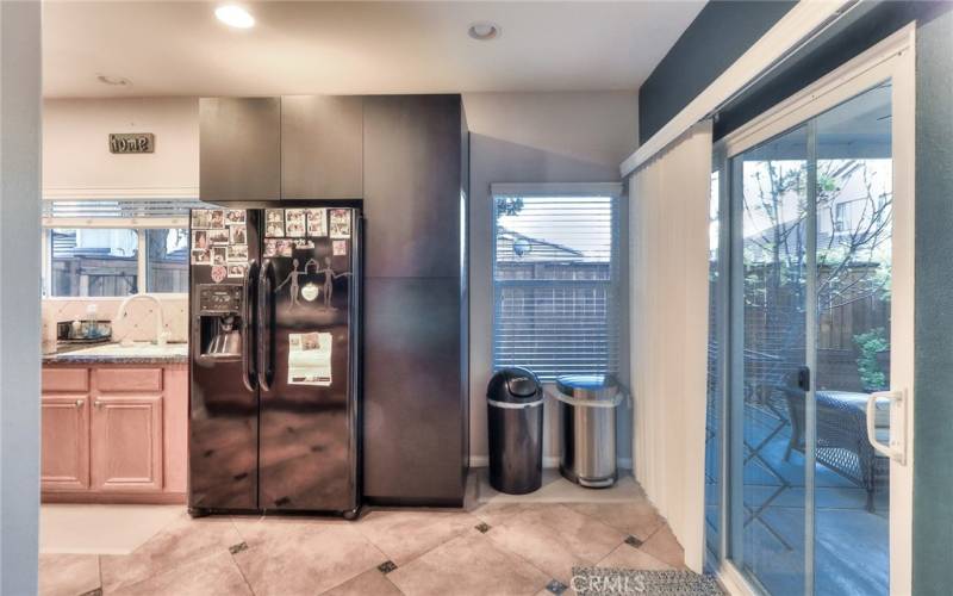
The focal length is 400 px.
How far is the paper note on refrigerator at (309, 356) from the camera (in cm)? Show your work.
Edge pixels: (309, 332), (309, 385)
True size ≈ 31.4 cm
Apparent size = 385 − 332 = 53 px
Distance = focal length × true size ÷ apparent size = 400 × 31.4 ÷ 53 = 237.0 cm
